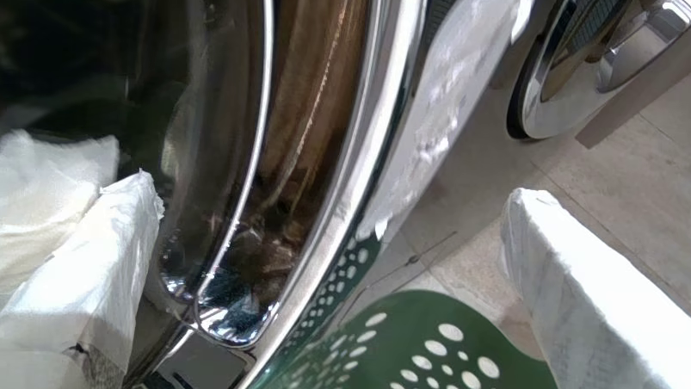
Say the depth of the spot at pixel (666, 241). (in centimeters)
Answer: Roughly 105.9cm
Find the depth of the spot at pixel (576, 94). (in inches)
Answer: Roughly 20.2in
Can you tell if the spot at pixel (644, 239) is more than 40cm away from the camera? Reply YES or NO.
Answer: YES
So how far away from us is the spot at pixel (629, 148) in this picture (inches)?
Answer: Roughly 47.0in
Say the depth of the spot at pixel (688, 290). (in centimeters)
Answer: Roughly 99.2cm
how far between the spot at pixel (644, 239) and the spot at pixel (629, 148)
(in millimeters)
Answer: Roughly 231mm
